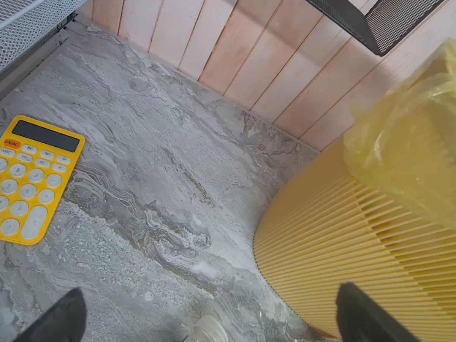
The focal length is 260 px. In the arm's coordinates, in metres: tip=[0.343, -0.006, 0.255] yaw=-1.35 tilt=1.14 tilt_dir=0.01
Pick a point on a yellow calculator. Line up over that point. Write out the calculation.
Yellow calculator: at (19, 179)
Going straight down, the gripper lands at: (114, 338)
Gap right in the image ~ -0.136 m
Gap up in the image ~ 0.141 m
Image right, in the arm's axes = (cos(yaw), sin(yaw)) = (cos(-1.35), sin(-1.35)) = (0.219, -0.976)
Image up, in the arm's axes = (-sin(yaw), cos(yaw)) = (0.976, 0.219)
Move = gap right * image right + gap up * image up = -0.136 * (0.219, -0.976) + 0.141 * (0.976, 0.219) = (0.108, 0.164) m
New position = tip + move = (0.343, -0.006) + (0.108, 0.164) = (0.451, 0.158) m
Length of the move = sqrt(0.108**2 + 0.164**2) = 0.196 m
Lined up to begin with (within 0.02 m)? 0.196 >= 0.02, so no
